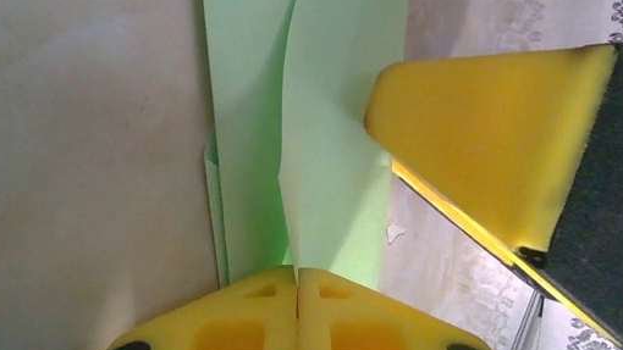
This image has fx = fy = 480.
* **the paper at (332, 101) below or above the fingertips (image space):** above
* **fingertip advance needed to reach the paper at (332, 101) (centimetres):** 2.7
